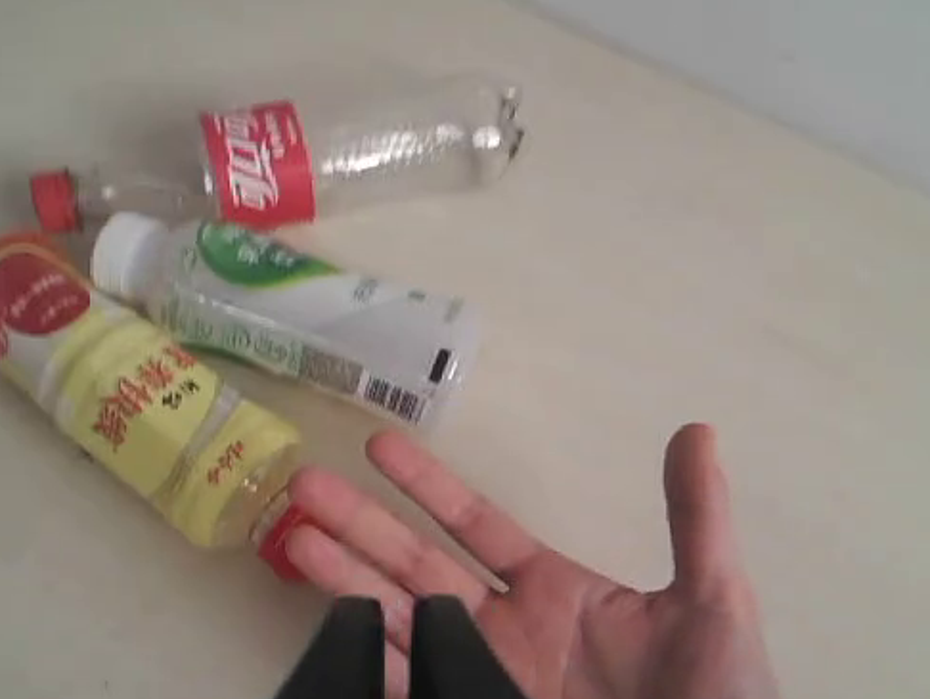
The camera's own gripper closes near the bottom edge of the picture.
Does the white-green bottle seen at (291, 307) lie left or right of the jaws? left
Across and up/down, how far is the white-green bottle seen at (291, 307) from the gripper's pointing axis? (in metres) left: 0.041 metres, then down: 0.027 metres
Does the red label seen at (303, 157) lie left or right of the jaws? left
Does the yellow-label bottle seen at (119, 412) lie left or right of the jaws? left
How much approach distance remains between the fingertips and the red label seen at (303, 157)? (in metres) 0.350 metres
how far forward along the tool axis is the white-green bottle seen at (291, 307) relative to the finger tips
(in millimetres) 284 millimetres
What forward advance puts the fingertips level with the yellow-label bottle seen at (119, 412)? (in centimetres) 24.5 centimetres
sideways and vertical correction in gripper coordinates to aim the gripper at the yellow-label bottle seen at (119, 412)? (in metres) left: 0.106 metres, then down: 0.059 metres
